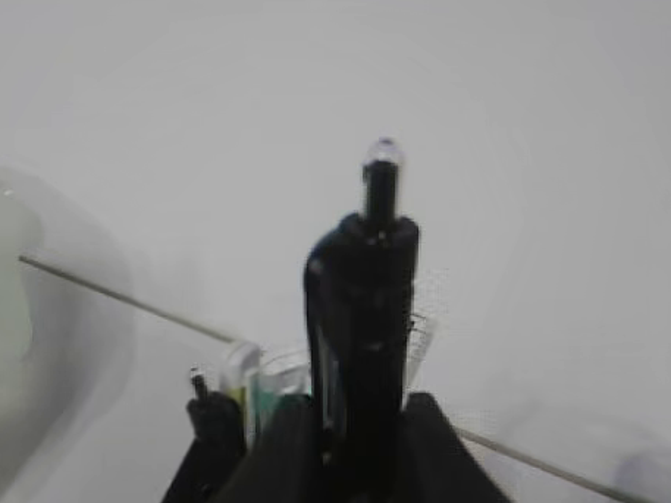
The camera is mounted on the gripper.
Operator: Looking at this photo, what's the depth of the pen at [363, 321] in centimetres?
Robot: 9.8 cm
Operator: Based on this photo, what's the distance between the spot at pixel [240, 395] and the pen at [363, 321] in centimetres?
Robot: 14.7 cm
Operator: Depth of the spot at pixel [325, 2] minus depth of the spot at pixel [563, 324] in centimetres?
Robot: 16.1 cm
